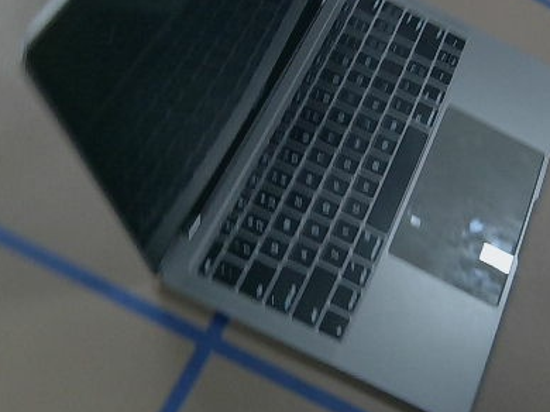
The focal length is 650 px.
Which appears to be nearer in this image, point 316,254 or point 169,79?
point 169,79

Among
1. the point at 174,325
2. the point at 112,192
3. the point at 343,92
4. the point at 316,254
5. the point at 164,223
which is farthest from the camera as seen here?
the point at 343,92

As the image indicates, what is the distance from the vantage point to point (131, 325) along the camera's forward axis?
37.7cm

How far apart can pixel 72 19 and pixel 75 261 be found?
194 mm

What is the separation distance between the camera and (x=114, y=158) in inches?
10.99

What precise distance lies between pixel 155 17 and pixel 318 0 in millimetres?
212

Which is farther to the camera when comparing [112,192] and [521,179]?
[521,179]

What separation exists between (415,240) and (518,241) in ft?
0.257

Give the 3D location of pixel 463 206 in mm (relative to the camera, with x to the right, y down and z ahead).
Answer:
(129, 0, 441)

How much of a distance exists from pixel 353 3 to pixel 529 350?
27.7 cm

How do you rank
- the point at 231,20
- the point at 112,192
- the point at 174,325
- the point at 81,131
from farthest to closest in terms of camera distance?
1. the point at 174,325
2. the point at 231,20
3. the point at 112,192
4. the point at 81,131

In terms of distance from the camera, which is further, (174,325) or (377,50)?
(377,50)

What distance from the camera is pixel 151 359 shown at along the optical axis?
1.223 feet

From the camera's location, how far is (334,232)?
41.5cm

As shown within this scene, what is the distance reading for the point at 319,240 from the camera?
0.411m

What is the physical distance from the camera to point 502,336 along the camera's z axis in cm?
42.3

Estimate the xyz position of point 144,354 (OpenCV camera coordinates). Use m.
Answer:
(-0.073, 0.083, 0.373)

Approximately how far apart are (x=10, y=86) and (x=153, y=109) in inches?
6.44

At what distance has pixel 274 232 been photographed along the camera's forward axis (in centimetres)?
40.7

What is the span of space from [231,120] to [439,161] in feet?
0.505

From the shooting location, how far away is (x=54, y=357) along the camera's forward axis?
363 mm

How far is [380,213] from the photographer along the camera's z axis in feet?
1.394

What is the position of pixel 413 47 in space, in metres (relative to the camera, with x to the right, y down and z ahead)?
(0.103, -0.118, 0.481)
